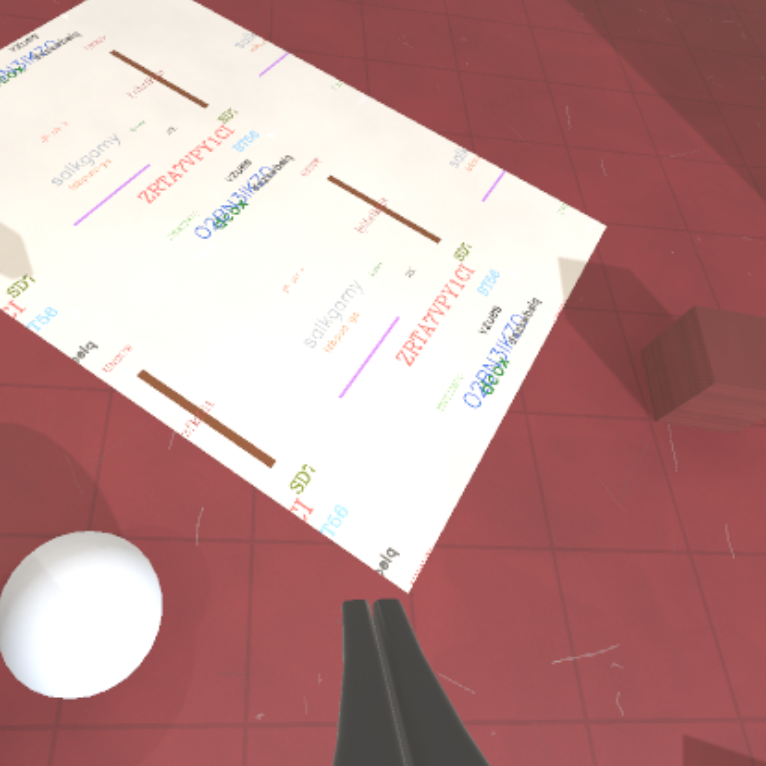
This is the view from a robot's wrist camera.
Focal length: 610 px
Along the gripper's pointing direction, how far is the fingertip plane from the sheet of paper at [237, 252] (mm)? Reply in plain English. Around 179 mm to go.
Along the gripper's pointing direction, would the ball lie beyond a 40 mm advance? Answer yes or no. yes
quick check: the sheet of paper left or right of the tool tip
Reply in plain English. The answer is left.
In the tool frame, what is the left/right and up/down move toward the cube (mm)? Reply in plain English. Move 143 mm right and 22 mm up.
L/R offset to the ball from the tips (mm)? Reply in plain English. Looks like 65 mm left.
Along the gripper's axis, how far is the cube ahead of the jaws (mm)? Reply in plain English. The cube is 129 mm ahead.
